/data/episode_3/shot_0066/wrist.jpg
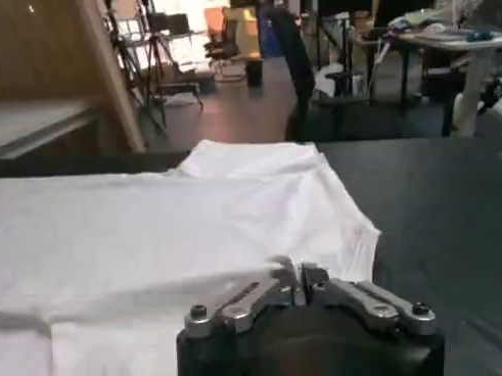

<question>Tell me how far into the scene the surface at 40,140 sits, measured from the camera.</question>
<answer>The surface at 40,140 sits about 939 mm away.</answer>
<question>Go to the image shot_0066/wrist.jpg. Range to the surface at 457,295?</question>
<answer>Close to 220 mm.</answer>
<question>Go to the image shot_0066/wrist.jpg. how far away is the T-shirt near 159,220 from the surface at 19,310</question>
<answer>138 mm or so.</answer>
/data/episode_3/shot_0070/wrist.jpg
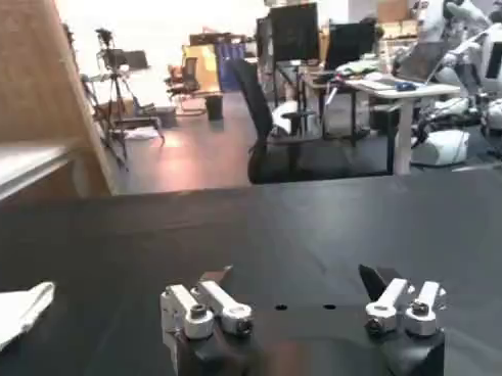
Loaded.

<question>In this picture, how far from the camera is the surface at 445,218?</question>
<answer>483 mm or so.</answer>
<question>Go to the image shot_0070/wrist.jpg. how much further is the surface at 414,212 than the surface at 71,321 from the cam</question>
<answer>123 mm farther.</answer>
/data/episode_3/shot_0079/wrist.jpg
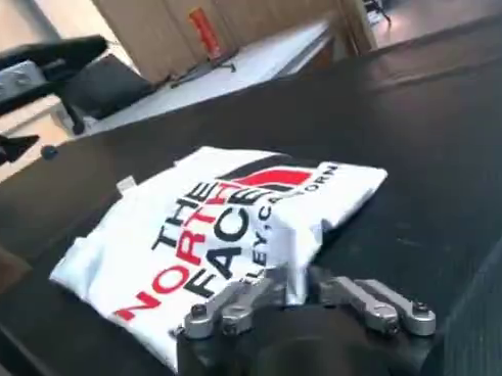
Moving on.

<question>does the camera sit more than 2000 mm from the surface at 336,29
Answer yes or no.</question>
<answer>no</answer>
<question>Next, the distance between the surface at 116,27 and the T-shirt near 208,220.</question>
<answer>Around 2329 mm, point to point.</answer>
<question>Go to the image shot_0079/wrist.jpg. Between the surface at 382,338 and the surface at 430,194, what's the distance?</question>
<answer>~148 mm</answer>
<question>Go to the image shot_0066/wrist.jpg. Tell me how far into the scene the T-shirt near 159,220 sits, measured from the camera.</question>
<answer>The camera is 365 mm from the T-shirt near 159,220.</answer>
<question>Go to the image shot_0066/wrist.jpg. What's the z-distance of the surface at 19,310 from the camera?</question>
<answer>Its depth is about 264 mm.</answer>
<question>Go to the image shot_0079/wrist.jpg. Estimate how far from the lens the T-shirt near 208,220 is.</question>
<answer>The camera is 276 mm from the T-shirt near 208,220.</answer>
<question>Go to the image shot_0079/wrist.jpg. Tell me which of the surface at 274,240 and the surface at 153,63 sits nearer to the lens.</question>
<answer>The surface at 274,240, I think.</answer>
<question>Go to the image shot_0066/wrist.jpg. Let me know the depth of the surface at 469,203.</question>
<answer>Looks like 316 mm.</answer>
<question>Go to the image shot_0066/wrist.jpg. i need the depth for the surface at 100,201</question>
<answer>I'd say 415 mm.</answer>
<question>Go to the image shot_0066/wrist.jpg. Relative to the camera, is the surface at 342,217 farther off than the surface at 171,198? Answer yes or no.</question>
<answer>no</answer>
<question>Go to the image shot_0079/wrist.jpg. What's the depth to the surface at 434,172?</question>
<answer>248 mm.</answer>
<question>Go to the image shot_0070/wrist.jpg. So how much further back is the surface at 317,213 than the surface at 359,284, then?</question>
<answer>Looks like 170 mm.</answer>
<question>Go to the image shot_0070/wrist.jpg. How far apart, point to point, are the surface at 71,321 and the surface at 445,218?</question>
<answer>I'd say 517 mm.</answer>
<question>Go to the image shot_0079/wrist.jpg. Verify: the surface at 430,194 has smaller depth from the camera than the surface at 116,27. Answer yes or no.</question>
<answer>yes</answer>
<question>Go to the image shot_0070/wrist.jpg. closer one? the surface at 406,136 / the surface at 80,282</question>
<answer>The surface at 80,282, by the look of it.</answer>
